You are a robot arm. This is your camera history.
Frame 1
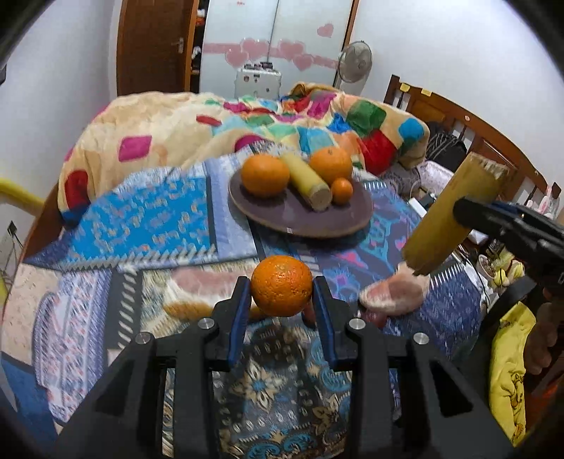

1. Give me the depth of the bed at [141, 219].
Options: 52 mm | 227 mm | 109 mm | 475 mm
227 mm
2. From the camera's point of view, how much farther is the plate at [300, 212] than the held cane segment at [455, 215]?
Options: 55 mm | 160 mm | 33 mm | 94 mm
160 mm
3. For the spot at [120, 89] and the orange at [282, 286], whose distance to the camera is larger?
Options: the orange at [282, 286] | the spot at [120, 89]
the spot at [120, 89]
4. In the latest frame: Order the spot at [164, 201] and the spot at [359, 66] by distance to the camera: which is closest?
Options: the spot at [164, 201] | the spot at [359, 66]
the spot at [164, 201]
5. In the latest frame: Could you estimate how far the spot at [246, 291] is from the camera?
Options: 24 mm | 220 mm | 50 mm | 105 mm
105 mm
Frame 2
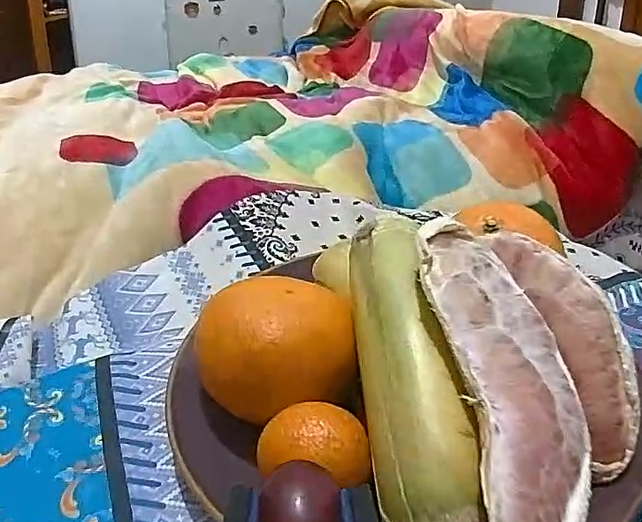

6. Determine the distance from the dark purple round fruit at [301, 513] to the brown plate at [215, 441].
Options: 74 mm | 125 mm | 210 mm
74 mm
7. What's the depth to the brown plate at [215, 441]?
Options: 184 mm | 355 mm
184 mm
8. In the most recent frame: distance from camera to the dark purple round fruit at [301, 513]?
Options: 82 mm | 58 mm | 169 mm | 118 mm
118 mm
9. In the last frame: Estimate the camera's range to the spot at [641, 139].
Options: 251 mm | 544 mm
544 mm
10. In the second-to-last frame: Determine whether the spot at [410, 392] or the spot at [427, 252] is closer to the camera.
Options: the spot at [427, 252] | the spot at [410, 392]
the spot at [410, 392]
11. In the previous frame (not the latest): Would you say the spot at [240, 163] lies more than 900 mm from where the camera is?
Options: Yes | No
No
